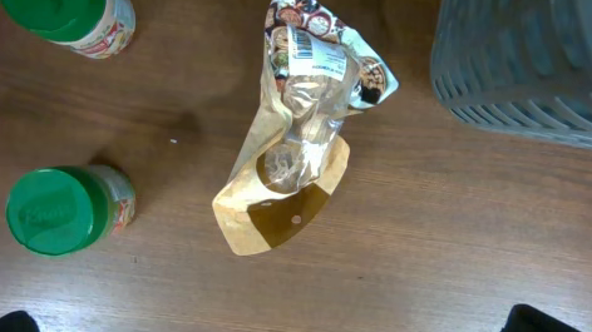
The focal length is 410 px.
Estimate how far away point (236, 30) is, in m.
0.359
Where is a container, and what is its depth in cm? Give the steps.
Pixel: (63, 0)
Edge pixels: (6, 11), (133, 11)
Size in pixels = 133 - 6 = 127 px
Actual size: about 9.2 cm
Distance from the camera = focal length * actual size / size in pixels = 410 * 9.2 / 127 = 29.7 cm
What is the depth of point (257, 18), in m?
0.358
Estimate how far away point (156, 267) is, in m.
0.380
